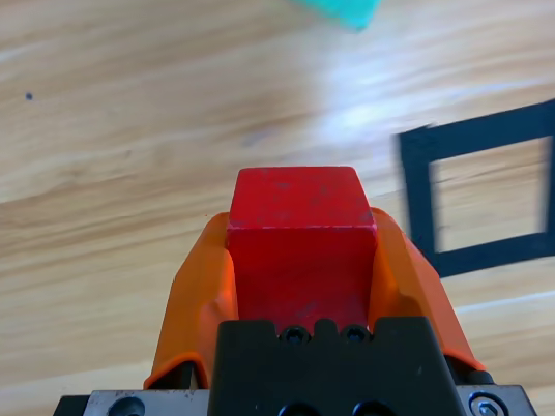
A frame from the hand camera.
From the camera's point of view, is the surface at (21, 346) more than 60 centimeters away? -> No.
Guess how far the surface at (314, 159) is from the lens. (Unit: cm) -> 23.0 centimeters.
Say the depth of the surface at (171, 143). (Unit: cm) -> 22.5 centimeters.
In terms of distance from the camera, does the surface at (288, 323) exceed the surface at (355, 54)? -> No.
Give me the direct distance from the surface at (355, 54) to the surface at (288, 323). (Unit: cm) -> 14.4 centimeters.
